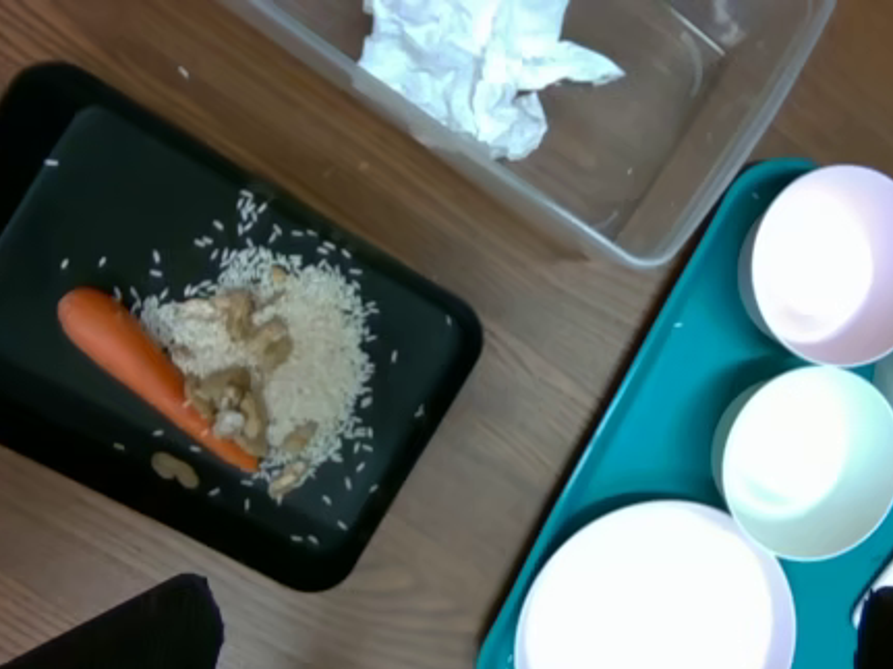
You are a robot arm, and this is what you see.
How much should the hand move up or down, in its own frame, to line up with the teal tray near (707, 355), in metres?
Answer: down 0.110 metres
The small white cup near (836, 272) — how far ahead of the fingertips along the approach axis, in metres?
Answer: about 0.353 metres
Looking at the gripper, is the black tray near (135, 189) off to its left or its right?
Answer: left
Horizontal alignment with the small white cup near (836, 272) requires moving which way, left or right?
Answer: right
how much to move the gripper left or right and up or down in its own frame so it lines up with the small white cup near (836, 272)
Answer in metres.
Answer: right 0.193 metres, then down 0.060 metres
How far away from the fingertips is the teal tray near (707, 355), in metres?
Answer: about 0.366 metres
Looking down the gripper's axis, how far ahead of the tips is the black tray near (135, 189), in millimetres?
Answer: about 311 millimetres
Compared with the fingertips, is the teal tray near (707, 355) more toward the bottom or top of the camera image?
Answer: top
